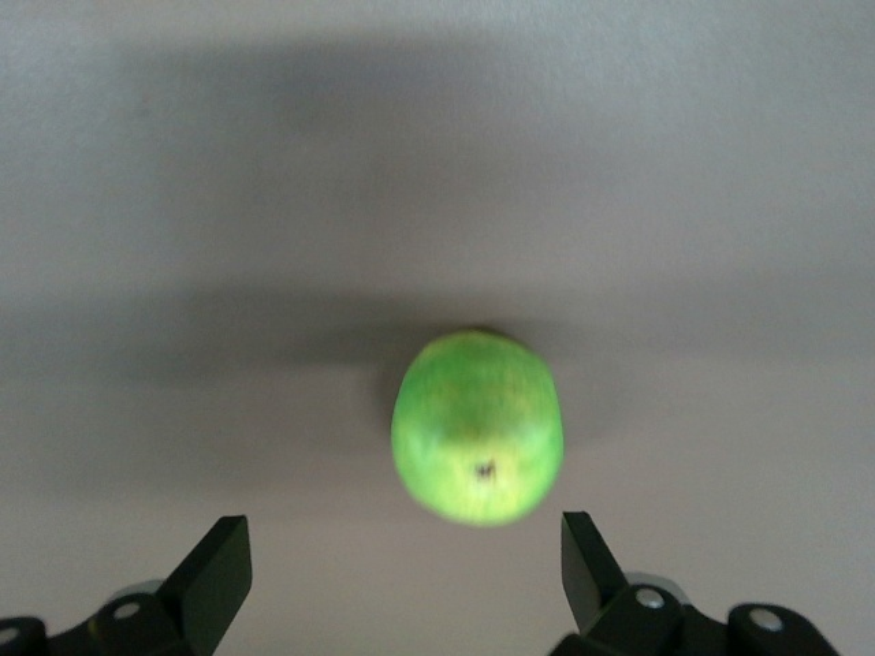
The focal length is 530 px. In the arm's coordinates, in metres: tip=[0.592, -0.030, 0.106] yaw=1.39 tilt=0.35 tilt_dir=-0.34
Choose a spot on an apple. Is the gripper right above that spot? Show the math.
Apple: at (475, 417)
Where the gripper would land: (420, 413)
Offset right in the image ~ 0.022 m
Offset up in the image ~ 0.002 m
Image right, in the arm's axes = (cos(yaw), sin(yaw)) = (cos(1.39), sin(1.39)) = (0.180, 0.984)
Image up, in the arm's axes = (-sin(yaw), cos(yaw)) = (-0.984, 0.180)
Move = offset right * image right + offset up * image up = 0.022 * (0.180, 0.984) + 0.002 * (-0.984, 0.180) = (0.002, 0.022) m
New position = tip + move = (0.592, -0.030) + (0.002, 0.022) = (0.594, -0.008) m
Length of the move = sqrt(0.002**2 + 0.022**2) = 0.022 m
Lined up (within 0.02 m)? 0.022 >= 0.02, so no
